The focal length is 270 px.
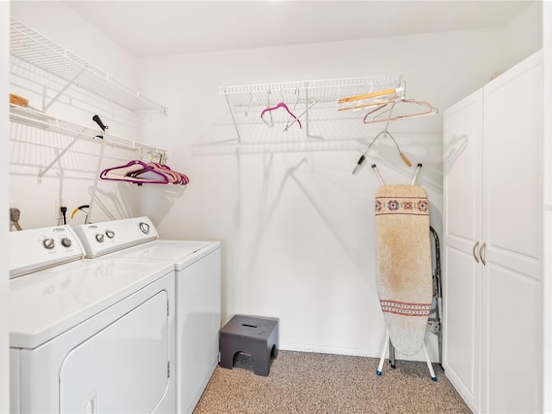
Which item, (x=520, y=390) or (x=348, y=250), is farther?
(x=348, y=250)

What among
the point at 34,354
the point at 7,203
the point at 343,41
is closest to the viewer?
the point at 7,203

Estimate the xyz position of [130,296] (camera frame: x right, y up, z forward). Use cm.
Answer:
(-59, -36, 109)

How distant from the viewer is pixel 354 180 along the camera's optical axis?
217 centimetres

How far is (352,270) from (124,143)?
2.05 metres

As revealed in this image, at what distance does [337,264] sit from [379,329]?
591mm

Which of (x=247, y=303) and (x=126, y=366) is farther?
(x=247, y=303)

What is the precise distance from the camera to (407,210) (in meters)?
1.94

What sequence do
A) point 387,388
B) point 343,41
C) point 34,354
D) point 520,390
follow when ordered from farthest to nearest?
point 343,41
point 387,388
point 520,390
point 34,354

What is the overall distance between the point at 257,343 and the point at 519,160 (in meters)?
1.83

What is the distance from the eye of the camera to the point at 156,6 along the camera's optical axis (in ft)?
5.75

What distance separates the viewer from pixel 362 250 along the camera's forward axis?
217cm

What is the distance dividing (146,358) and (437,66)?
2.63 meters

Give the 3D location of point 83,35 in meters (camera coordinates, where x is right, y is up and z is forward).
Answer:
(-1.32, 1.18, 1.84)

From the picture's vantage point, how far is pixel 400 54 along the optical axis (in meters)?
2.11

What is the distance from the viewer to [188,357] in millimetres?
1523

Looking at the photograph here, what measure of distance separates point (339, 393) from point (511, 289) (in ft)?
3.84

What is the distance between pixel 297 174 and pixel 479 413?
6.03 feet

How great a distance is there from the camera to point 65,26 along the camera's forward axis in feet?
5.56

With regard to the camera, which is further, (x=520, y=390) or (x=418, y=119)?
(x=418, y=119)

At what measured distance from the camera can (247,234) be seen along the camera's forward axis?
2.29m

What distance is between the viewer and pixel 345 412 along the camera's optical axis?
1.62 m

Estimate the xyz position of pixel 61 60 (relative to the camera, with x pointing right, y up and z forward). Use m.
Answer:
(-1.20, 0.82, 1.49)
